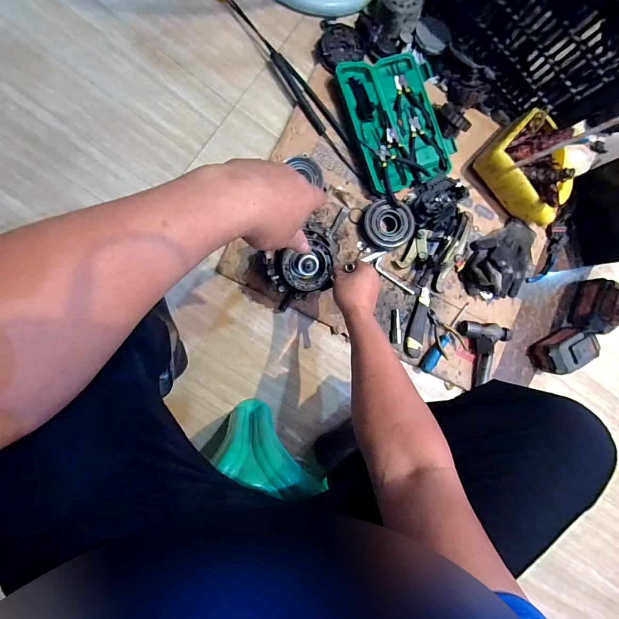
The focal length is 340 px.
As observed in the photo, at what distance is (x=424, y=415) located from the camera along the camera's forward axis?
0.401 metres

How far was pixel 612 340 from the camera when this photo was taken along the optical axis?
95.2 centimetres

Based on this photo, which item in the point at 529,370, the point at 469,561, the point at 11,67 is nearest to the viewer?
the point at 469,561

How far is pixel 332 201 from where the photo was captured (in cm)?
76.4

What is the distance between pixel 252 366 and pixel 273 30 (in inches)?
29.66

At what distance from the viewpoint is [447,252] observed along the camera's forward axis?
0.734 meters

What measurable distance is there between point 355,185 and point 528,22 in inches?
18.80

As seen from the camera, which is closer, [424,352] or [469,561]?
[469,561]

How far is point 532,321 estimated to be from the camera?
2.868 ft

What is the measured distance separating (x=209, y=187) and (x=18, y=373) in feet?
0.486

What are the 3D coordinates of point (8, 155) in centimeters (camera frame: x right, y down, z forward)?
(-59.4, -30.4, 67.3)

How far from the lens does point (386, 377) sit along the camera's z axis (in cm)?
42.9

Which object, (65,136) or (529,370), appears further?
(529,370)

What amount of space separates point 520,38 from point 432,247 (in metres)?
0.478

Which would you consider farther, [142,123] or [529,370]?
[529,370]

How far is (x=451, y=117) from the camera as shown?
29.94 inches

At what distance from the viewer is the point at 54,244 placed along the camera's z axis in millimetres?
181

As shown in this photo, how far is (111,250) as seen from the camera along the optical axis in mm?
193

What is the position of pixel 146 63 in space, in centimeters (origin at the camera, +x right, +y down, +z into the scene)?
(-34.6, -52.2, 72.4)

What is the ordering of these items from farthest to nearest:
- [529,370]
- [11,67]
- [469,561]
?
1. [529,370]
2. [11,67]
3. [469,561]

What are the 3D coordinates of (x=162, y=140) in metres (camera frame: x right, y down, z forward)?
(-0.313, -0.360, 0.725)

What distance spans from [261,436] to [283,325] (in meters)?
0.245

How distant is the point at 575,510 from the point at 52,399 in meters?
0.488
